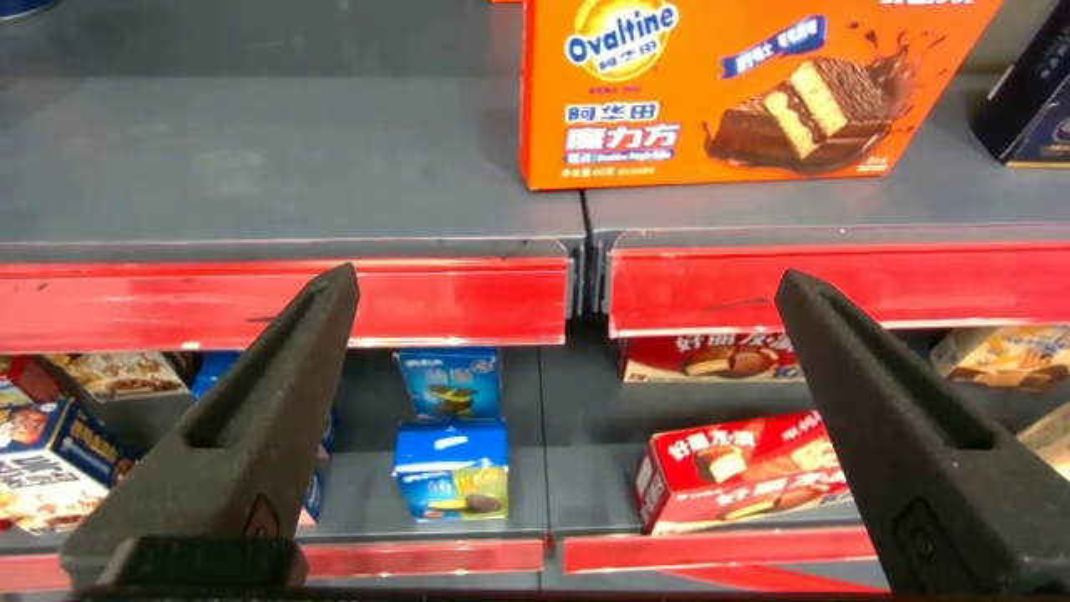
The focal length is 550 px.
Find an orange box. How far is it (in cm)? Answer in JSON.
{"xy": [753, 84], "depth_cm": 21.7}
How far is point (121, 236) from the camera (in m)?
0.232
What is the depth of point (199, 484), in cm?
7.0
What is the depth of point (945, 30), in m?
0.205
